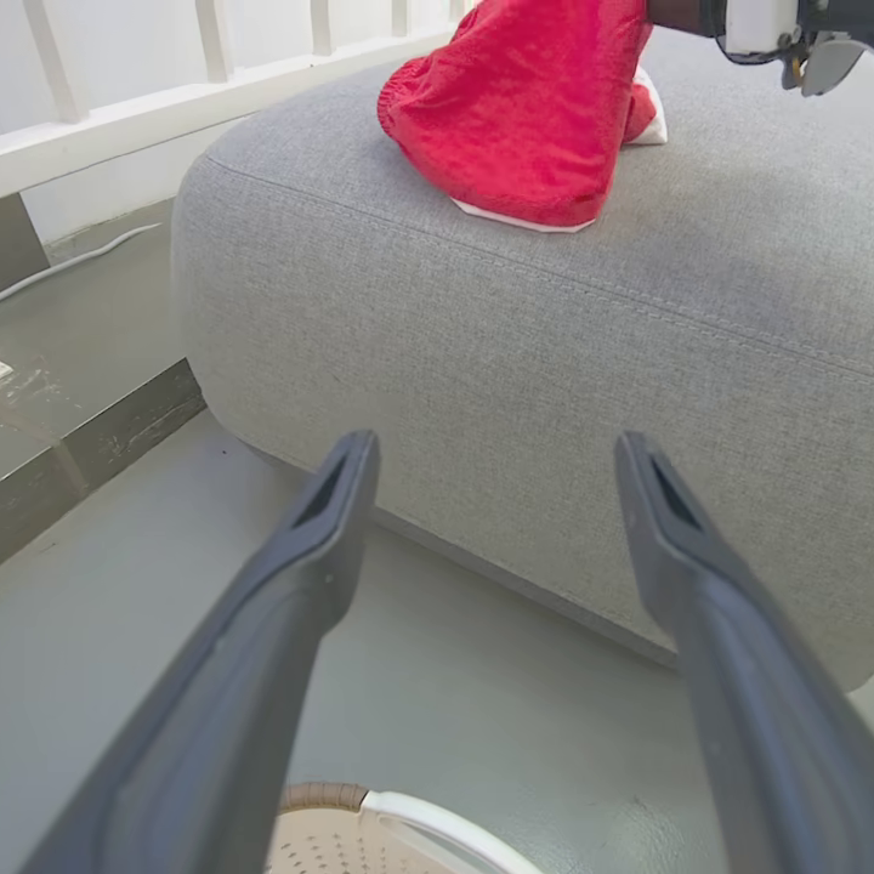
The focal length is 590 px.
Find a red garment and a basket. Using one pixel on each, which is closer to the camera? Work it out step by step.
Red garment: pixel (511, 113), depth ≈ 30.4 cm
Basket: pixel (350, 829), depth ≈ 27.4 cm
Comparison: 27.4 < 30.4
Closer to the camera: basket
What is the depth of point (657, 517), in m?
0.083
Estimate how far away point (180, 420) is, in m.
0.621
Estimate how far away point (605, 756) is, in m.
0.425
